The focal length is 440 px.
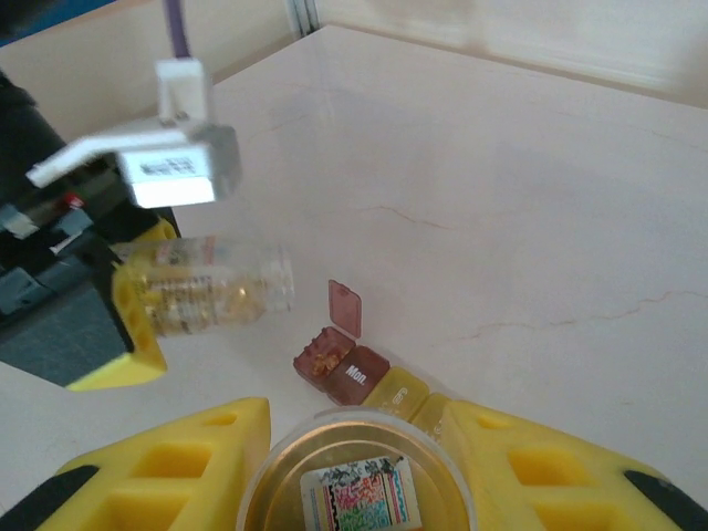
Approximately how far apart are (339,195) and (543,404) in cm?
26.2

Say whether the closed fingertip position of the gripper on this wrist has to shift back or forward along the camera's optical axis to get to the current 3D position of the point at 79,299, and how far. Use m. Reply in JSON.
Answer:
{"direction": "forward", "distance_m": 0.070}

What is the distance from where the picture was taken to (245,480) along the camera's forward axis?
0.07 meters

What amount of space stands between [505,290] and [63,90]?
629mm

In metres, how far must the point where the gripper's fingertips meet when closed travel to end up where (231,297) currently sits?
0.13

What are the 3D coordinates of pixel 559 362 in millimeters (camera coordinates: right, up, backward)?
(134, -63, -280)

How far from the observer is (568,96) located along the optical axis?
0.48 meters

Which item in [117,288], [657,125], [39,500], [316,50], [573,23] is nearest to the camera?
[39,500]

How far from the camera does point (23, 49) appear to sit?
0.54 metres

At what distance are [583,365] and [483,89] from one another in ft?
1.21

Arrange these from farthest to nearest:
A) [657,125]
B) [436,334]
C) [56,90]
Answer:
1. [56,90]
2. [657,125]
3. [436,334]

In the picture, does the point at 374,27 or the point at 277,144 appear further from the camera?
the point at 374,27

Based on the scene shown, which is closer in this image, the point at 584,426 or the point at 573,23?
the point at 584,426

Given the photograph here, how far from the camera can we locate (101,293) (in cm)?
16.6

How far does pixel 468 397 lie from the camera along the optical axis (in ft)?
0.90

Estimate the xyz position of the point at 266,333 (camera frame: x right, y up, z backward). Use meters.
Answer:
(-0.066, -0.052, -0.334)

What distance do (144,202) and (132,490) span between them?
14.2cm

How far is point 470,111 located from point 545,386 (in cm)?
33.5

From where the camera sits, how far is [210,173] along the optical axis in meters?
0.17

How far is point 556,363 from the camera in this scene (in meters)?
0.28

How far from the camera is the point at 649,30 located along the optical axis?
0.44 m

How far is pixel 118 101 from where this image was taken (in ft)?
2.11

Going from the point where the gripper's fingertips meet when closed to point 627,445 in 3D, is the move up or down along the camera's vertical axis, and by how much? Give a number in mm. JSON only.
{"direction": "down", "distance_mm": 67}

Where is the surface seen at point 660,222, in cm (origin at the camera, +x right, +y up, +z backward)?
(24.5, 3.4, -34.1)

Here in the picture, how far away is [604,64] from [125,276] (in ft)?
1.76

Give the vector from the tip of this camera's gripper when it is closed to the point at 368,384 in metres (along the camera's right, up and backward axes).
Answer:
(0.009, -0.039, -0.172)

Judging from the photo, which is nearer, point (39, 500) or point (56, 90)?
point (39, 500)
